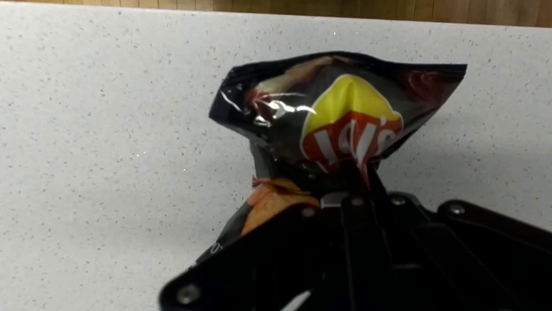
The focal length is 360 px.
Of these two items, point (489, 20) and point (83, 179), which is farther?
point (489, 20)

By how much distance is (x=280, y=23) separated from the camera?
1.057ft

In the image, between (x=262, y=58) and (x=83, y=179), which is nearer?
(x=262, y=58)

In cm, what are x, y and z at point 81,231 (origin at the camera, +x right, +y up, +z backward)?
(-19.9, -7.8, -37.7)

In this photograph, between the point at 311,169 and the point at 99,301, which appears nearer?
the point at 311,169

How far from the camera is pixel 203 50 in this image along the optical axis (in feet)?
1.081

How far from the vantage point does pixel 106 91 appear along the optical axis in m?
0.341

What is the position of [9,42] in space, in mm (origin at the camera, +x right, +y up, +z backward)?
(-241, 102, -331)

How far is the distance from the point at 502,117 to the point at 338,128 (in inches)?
10.99

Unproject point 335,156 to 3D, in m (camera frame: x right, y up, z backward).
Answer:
(0.026, 0.000, -0.152)

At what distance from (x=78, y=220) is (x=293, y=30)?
28.7cm

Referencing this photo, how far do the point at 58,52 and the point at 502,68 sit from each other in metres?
0.415

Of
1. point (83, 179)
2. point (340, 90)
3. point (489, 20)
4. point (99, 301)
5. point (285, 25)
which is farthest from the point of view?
point (489, 20)

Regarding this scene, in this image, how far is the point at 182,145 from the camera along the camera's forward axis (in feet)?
1.158

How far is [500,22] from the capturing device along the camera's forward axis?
1.153 meters

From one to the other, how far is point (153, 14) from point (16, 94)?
151 mm

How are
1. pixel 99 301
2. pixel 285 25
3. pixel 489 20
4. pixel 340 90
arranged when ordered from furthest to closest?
pixel 489 20, pixel 99 301, pixel 285 25, pixel 340 90

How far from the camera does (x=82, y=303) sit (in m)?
0.399

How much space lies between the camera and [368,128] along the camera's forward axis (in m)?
0.143

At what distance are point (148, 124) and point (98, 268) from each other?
0.168 m

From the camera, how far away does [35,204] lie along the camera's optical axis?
371mm

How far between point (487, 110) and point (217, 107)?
0.969 feet

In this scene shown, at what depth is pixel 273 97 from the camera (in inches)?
6.05
